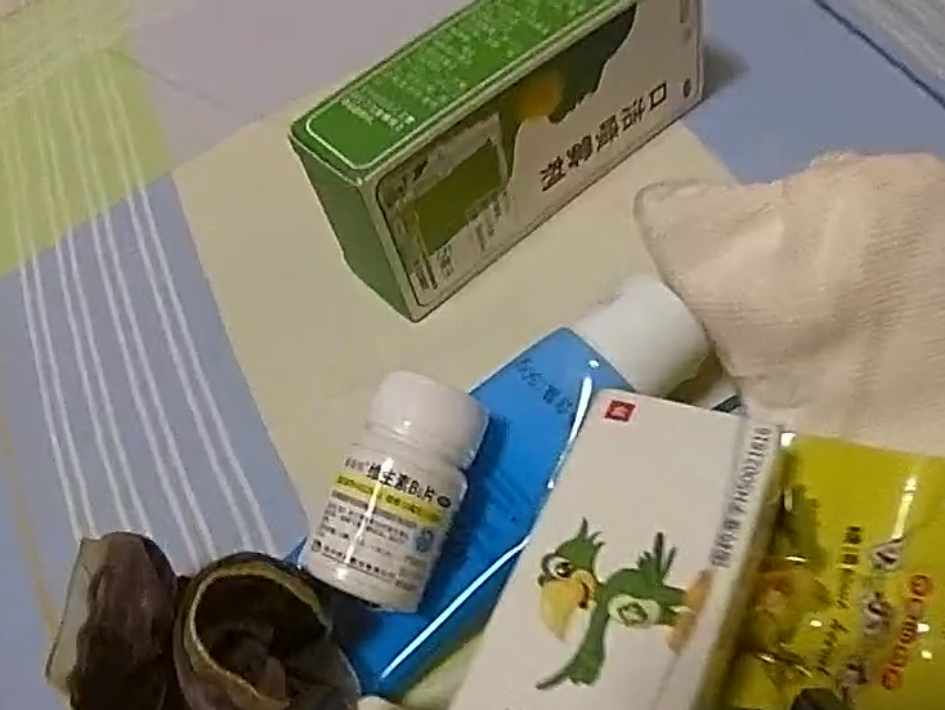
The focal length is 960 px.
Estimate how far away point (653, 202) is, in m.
0.21
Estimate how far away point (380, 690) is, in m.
0.20
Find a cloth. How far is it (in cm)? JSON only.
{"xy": [863, 295], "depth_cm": 18.9}
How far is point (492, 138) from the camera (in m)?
0.22
